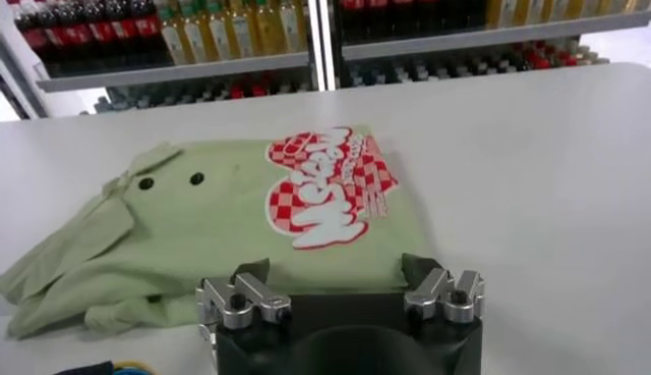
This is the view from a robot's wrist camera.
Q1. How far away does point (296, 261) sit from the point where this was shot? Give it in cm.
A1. Roughly 24.5 centimetres from the viewpoint.

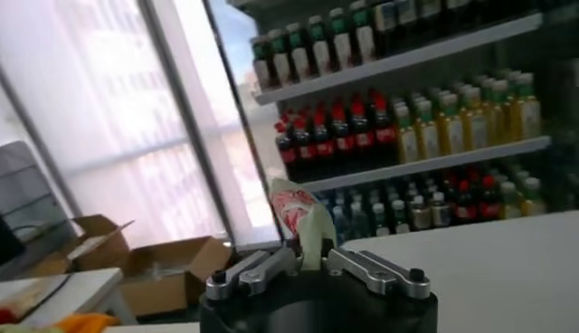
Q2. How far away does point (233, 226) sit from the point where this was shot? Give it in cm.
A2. Roughly 208.7 centimetres from the viewpoint.

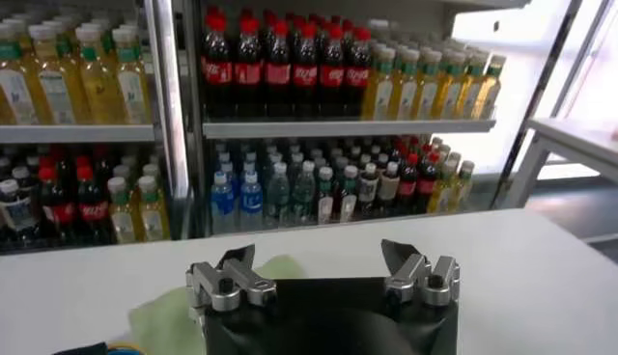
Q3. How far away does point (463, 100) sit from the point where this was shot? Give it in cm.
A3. Roughly 95.0 centimetres from the viewpoint.

